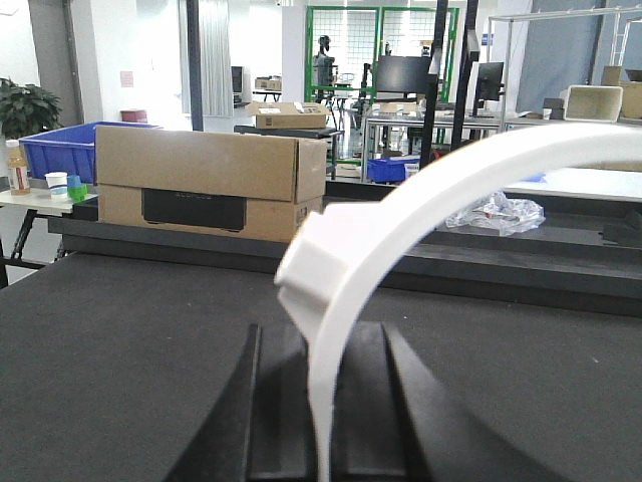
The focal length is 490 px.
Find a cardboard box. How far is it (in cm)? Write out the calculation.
Location: (202, 176)
Edges: (96, 177), (323, 192)
Apparent size = sqrt((323 - 96)^2 + (192 - 177)^2) = 227 px
Physical size: about 50.2 cm
Depth = focal length * physical size / apparent size = 490 * 50.2 / 227 = 108.4 cm
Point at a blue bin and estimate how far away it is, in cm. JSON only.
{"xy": [60, 146], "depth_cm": 170.4}
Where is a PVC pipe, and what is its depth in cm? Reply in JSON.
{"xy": [401, 215], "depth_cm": 8.9}
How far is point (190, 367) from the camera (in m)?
0.73
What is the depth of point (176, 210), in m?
1.07
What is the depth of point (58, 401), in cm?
65.7
